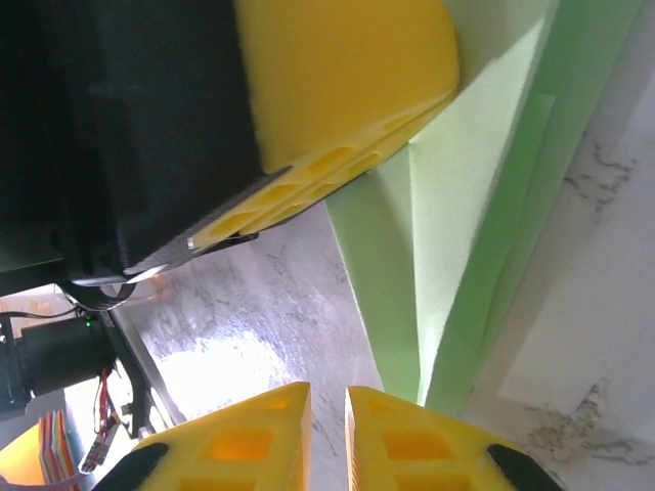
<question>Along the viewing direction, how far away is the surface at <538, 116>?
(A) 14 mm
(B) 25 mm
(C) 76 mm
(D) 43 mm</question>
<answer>(C)</answer>
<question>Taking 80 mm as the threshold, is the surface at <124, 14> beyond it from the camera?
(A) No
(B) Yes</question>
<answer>(A)</answer>
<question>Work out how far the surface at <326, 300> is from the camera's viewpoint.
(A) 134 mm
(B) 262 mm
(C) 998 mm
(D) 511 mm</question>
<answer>(A)</answer>
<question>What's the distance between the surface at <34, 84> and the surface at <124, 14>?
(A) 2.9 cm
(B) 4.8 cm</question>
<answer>(A)</answer>
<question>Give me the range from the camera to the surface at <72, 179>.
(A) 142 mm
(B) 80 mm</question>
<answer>(B)</answer>
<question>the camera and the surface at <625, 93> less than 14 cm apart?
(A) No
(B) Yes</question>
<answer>(B)</answer>
